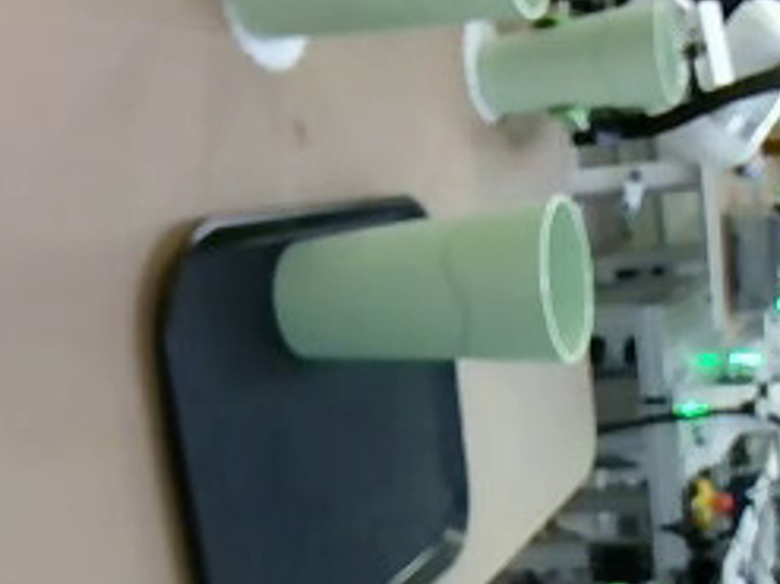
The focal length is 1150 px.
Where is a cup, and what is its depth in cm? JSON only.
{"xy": [468, 285], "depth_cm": 57.4}
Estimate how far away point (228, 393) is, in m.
0.58
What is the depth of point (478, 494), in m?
0.91
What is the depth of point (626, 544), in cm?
256.5
